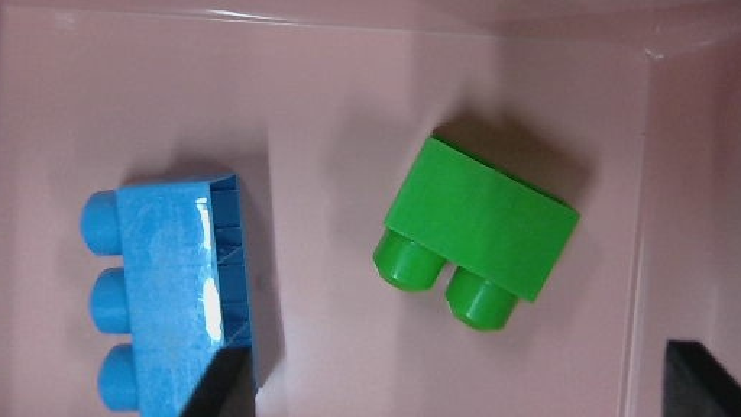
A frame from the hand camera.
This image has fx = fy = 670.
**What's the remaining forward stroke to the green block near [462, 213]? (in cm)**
The green block near [462, 213]: 8.6 cm.

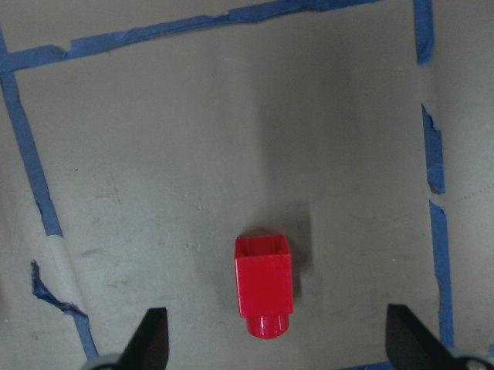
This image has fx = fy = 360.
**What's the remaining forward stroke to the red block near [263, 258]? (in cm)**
The red block near [263, 258]: 3.8 cm.

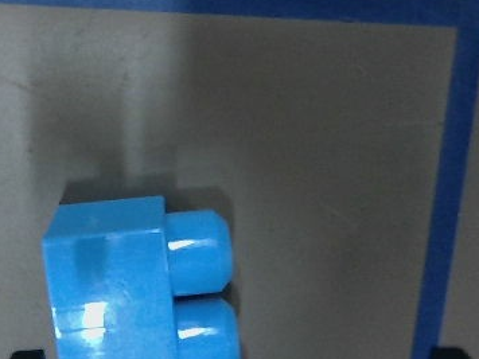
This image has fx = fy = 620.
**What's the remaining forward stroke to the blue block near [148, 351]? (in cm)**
The blue block near [148, 351]: 3.0 cm.

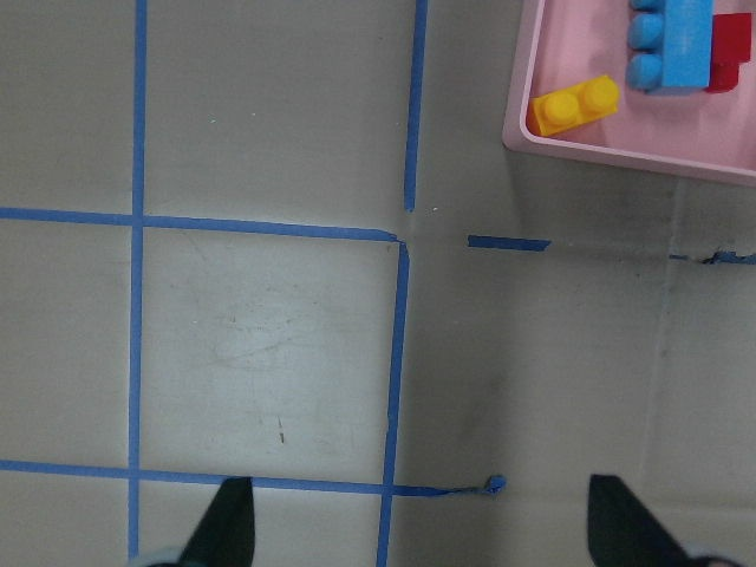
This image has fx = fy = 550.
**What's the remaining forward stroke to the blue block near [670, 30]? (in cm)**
The blue block near [670, 30]: 30.6 cm.

